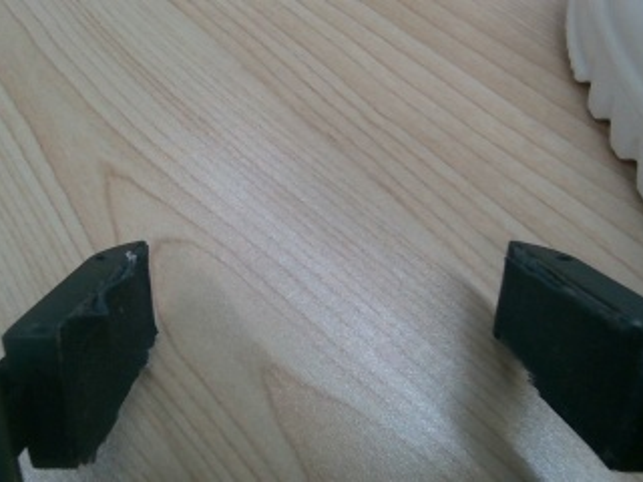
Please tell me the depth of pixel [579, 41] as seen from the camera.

14.6 cm from the camera.

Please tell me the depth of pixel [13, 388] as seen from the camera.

5.6 cm from the camera.

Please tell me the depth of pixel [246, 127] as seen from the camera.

13.2 cm from the camera.

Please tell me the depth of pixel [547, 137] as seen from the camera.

13.6 cm from the camera.

